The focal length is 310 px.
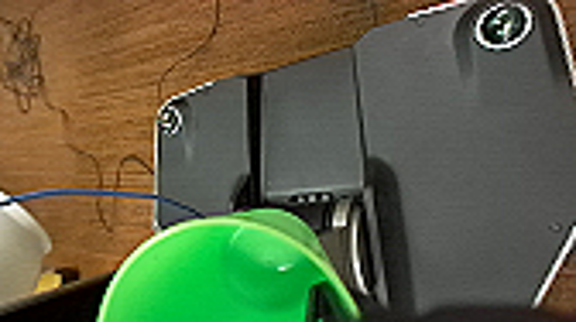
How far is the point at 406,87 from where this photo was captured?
1.320 feet

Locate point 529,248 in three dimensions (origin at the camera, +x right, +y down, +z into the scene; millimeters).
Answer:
(255, 92, 325)

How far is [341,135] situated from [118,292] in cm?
39.6

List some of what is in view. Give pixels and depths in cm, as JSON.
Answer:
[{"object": "bright green bowl", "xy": [228, 268], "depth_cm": 17.1}]

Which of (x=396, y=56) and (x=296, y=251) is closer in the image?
(x=296, y=251)

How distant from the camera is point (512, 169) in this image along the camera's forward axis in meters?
0.34

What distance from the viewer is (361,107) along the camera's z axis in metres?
0.42

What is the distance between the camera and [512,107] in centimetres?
34.8

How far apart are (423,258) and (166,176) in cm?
47.5

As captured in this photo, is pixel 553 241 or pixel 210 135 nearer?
pixel 553 241

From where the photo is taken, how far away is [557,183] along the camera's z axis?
32.2 centimetres

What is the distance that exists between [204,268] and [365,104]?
1.088ft

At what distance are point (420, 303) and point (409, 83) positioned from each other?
268 mm

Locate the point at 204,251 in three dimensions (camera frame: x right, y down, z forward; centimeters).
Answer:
(-4.1, 4.5, 15.4)

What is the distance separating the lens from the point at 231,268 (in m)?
0.17

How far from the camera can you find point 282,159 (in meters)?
0.53

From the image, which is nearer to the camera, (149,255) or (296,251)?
(149,255)

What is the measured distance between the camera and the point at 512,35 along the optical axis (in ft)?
1.14
